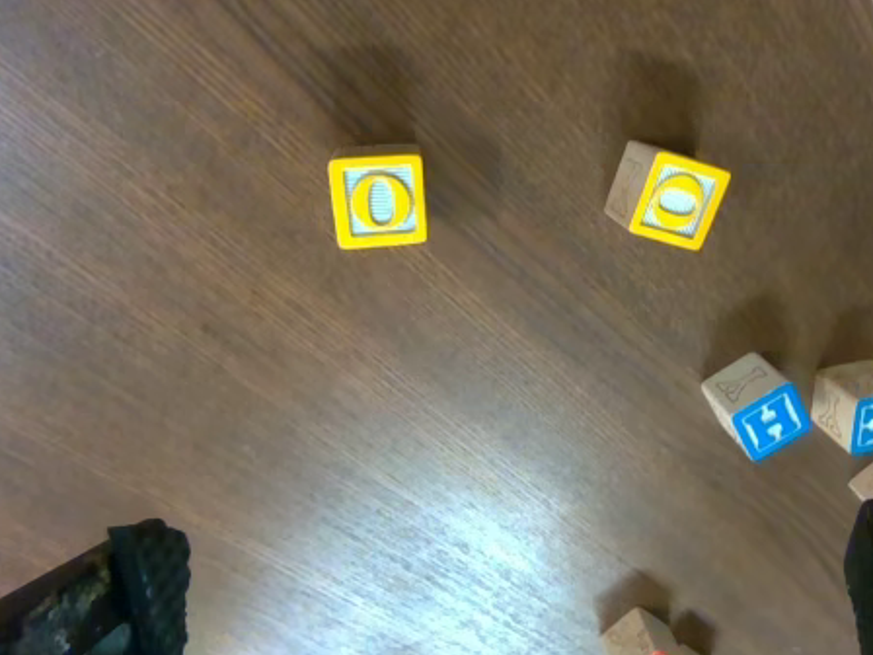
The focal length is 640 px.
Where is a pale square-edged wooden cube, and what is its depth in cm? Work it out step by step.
Pixel: (862, 396)
Opposite edges: (864, 361), (864, 453)
Span in pixels = 453 - 361 = 92 px
Physical span ≈ 4.3 cm
Distance from the camera = focal length * physical span / span in pixels = 640 * 4.3 / 92 = 29.9 cm
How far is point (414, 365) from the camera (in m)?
0.27
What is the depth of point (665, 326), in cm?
28.2
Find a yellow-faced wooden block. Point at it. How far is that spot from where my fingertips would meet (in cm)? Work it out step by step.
Where the fingertips would meet: at (491, 552), depth ≈ 9.5 cm
Yellow-faced wooden block: at (373, 172), depth ≈ 20.7 cm
Forward = object depth - fingertip depth = 20.7 - 9.5 = 11.2 cm
Right of the fingertips ≈ -4.0 cm
Down from the fingertips ≈ -8.5 cm
Total distance = sqrt(forward^2 + right^2 + down^2) = sqrt(11.2^2 + (-4.0)^2 + (-8.5)^2) = 14.6 cm
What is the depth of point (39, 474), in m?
0.27
